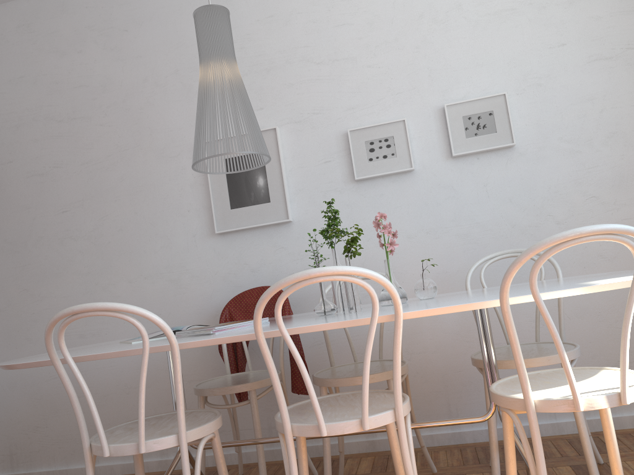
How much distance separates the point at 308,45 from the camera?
3.02m

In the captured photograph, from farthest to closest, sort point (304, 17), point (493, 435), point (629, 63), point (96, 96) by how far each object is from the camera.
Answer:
point (96, 96) > point (304, 17) > point (629, 63) > point (493, 435)

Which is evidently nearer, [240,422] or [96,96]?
[240,422]

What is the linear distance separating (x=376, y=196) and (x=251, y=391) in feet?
3.94

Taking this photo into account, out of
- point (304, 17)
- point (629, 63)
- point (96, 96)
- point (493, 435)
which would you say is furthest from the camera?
point (96, 96)

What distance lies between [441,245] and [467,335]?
477mm

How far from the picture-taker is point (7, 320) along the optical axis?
130 inches

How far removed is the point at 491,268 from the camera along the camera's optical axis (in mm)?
2780

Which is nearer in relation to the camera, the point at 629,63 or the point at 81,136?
the point at 629,63

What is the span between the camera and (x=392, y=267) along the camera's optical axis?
2875mm

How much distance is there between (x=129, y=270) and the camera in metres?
3.16

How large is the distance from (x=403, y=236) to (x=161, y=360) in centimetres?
152

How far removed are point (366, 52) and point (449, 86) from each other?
0.48 metres

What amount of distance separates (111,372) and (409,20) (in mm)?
2563

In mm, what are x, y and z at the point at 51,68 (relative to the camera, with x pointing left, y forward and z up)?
(1605, 3322, 1079)

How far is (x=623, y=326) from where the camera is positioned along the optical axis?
4.32ft

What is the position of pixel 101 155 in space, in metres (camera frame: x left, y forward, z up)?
(1.27, 3.23, 0.54)

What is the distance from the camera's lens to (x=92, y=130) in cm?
325

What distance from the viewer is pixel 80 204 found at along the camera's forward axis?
10.6 ft

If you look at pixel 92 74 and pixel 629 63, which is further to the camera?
pixel 92 74

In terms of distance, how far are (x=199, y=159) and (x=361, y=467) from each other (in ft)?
5.40

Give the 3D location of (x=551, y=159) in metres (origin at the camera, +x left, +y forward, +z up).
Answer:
(-1.18, 2.75, 0.44)

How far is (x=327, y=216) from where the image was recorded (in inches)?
79.3
